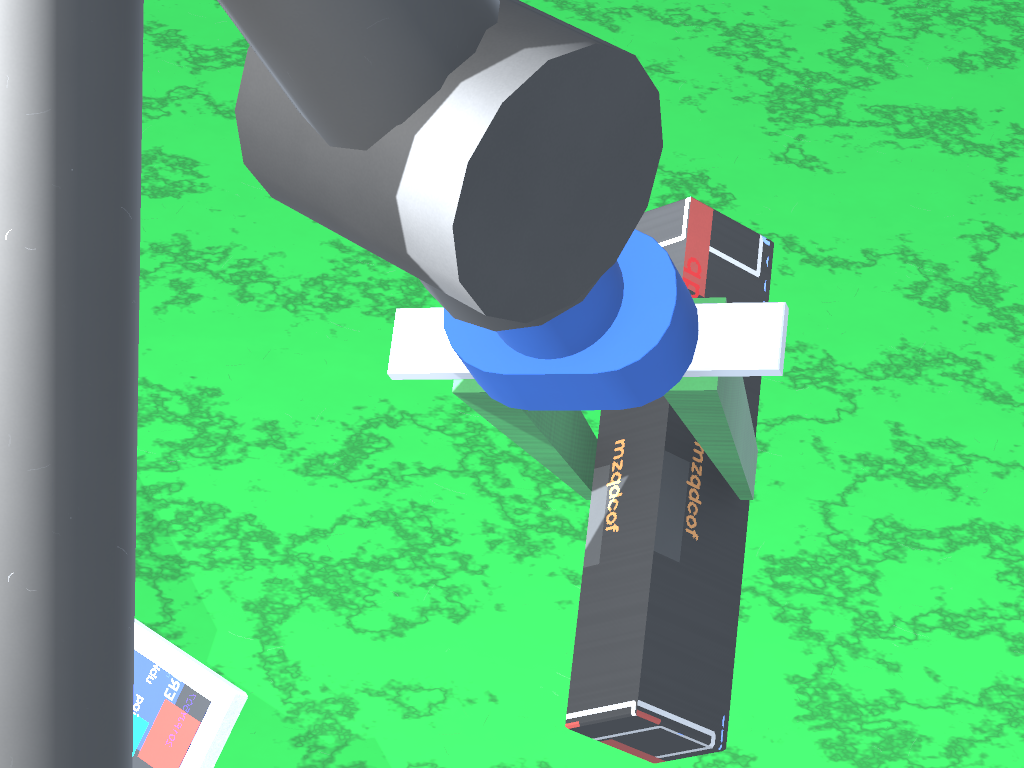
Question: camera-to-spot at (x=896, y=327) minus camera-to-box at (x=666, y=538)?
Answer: about 2.36 m

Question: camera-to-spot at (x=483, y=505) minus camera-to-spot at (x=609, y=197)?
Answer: about 2.20 m

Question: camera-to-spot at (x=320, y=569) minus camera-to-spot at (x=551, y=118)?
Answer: about 2.12 m

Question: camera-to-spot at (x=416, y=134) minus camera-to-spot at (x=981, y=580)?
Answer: about -2.19 m

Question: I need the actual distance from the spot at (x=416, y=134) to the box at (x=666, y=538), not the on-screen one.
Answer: about 0.28 m

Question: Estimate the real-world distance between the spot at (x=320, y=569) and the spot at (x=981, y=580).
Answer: about 0.59 m

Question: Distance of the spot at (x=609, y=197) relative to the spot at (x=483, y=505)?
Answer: about 2.21 m

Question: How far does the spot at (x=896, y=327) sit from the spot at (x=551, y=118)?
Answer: about 2.62 m

